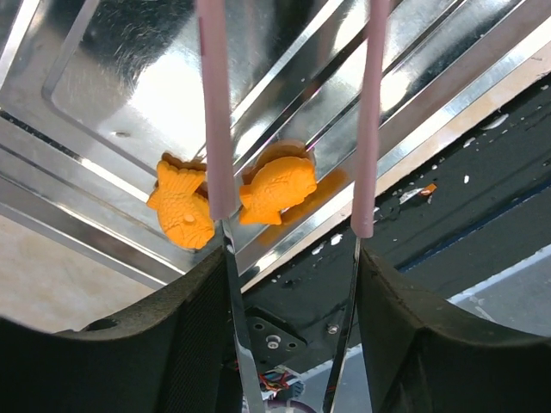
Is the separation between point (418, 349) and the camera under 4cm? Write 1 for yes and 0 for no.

0

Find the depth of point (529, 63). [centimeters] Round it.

19

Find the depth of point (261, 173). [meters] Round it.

0.22

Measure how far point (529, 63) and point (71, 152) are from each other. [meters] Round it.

0.26

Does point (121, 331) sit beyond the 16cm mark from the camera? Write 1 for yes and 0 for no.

0

